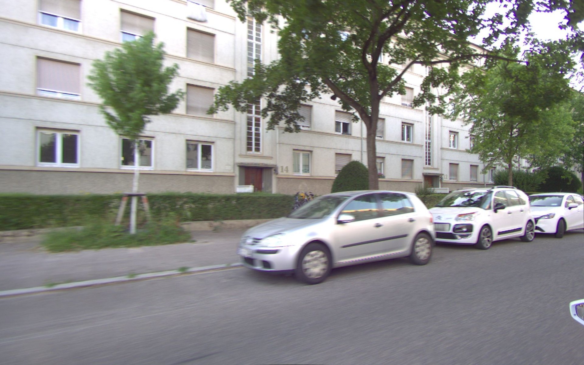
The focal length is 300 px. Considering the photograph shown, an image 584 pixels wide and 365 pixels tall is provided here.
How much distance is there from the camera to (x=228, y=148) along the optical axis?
17.6 meters

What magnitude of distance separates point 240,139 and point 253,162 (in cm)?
157

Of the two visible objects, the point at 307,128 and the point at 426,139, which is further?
the point at 426,139

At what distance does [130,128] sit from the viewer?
791 centimetres

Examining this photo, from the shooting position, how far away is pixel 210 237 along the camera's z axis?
8.70m

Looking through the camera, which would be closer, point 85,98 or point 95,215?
point 95,215

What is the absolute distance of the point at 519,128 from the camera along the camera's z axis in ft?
58.7

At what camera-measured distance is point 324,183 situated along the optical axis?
21.3 m

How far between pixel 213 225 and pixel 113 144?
8.37m

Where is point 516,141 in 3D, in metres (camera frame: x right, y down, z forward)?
(12.70, -2.37, 17.11)

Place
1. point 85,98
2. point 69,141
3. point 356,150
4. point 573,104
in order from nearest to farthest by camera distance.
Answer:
1. point 85,98
2. point 69,141
3. point 356,150
4. point 573,104

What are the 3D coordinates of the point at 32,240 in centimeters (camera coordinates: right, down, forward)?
(-653, 133, 747)

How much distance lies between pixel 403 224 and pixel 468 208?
322cm

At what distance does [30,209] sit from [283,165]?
44.0ft

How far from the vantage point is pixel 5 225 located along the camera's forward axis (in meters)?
7.57

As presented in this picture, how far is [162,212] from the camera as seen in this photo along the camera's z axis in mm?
9442

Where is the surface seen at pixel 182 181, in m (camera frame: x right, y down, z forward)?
(-6.10, -0.15, 16.32)

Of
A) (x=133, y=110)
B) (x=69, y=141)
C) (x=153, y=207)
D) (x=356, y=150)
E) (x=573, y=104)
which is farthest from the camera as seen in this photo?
(x=573, y=104)

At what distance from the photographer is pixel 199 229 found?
982 centimetres

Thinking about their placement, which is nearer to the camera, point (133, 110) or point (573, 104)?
point (133, 110)

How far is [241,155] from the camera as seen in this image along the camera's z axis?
59.9 feet

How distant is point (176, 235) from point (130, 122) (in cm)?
308

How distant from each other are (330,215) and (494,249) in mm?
4912
